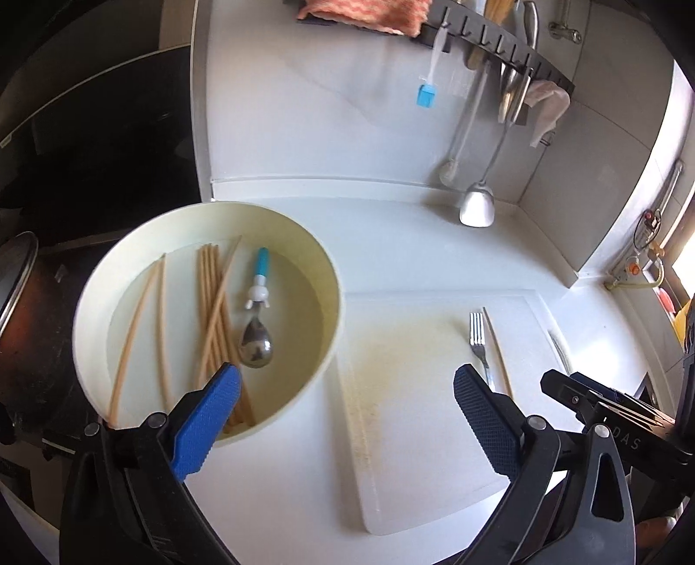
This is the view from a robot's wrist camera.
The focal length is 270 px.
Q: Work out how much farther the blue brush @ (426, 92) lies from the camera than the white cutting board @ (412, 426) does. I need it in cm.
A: 8.0cm.
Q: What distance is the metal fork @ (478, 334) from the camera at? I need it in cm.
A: 31.8cm.
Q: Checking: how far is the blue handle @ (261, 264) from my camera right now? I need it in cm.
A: 30.4cm.
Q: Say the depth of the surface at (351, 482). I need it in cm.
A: 19.9cm.
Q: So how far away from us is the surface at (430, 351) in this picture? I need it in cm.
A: 29.7cm.
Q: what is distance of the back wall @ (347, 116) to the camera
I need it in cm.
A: 38.9cm.
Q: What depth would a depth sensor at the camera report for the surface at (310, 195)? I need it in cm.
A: 48.6cm.
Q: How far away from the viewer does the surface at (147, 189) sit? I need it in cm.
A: 31.2cm.
